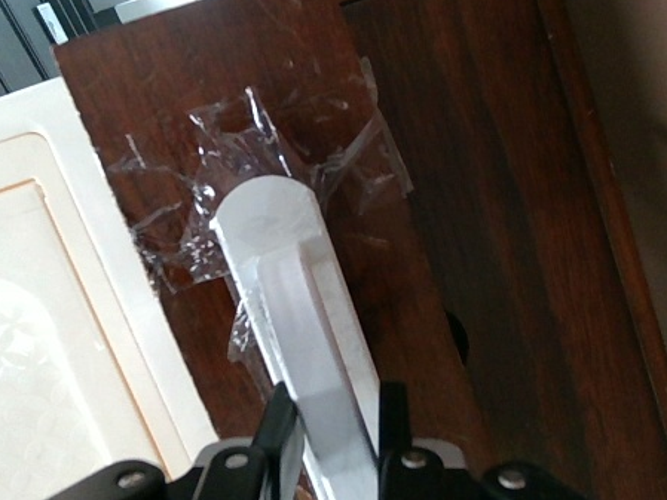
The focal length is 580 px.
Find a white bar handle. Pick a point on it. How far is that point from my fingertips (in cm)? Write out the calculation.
Where the fingertips would meet: pixel (333, 384), depth ≈ 16.3 cm
White bar handle: pixel (299, 310), depth ≈ 14.2 cm
Forward = object depth - fingertip depth = 14.2 - 16.3 = -2.1 cm
Right of the fingertips ≈ -0.7 cm
Down from the fingertips ≈ -2.5 cm
Distance = sqrt(forward^2 + right^2 + down^2) = sqrt((-2.1)^2 + (-0.7)^2 + (-2.5)^2) = 3.3 cm
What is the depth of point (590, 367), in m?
0.295
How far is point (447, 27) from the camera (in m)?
0.275
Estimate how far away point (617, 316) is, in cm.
29.5
